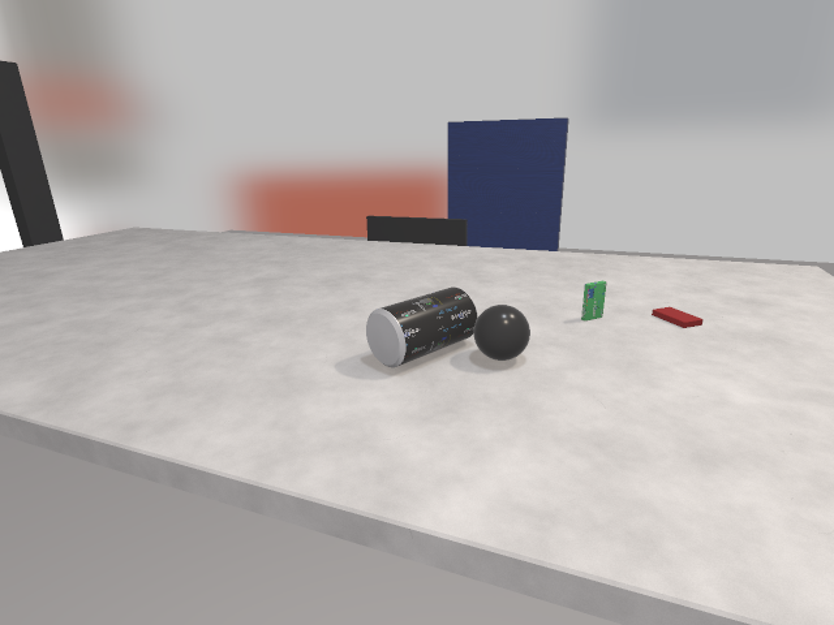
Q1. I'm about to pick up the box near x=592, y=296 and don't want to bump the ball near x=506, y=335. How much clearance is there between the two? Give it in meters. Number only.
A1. 0.141

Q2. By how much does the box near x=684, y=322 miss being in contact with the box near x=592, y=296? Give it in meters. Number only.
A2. 0.070

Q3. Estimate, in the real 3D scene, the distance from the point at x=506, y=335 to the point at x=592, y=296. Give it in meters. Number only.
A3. 0.201

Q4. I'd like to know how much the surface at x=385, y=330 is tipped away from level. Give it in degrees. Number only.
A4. 90

